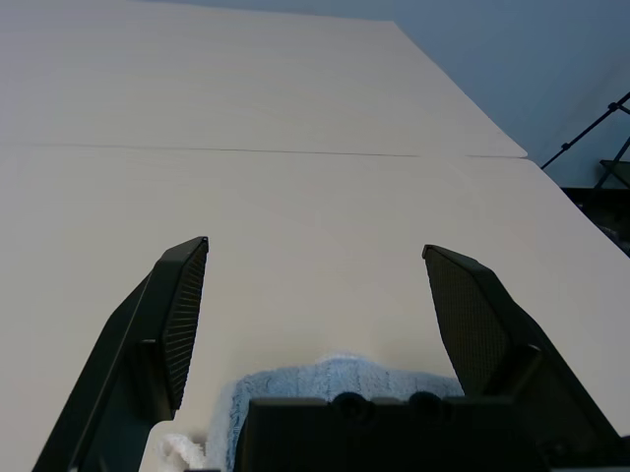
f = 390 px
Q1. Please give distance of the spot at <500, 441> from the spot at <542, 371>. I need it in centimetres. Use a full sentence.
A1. The 3D distance between the spot at <500, 441> and the spot at <542, 371> comes to 3.0cm.

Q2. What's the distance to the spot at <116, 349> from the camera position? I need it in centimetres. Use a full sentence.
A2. The camera is separated from the spot at <116, 349> by 7.4cm.

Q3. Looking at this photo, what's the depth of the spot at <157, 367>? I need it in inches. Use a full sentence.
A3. In camera coordinates, the spot at <157, 367> has a depth of 3.2in.

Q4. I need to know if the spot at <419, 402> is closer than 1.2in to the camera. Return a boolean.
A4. False

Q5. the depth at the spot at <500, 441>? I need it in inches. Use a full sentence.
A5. Looking through the camera, the spot at <500, 441> is about 2.4in away.

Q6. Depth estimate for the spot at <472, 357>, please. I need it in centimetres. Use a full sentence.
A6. The spot at <472, 357> appears at a camera distance of 10.1cm.

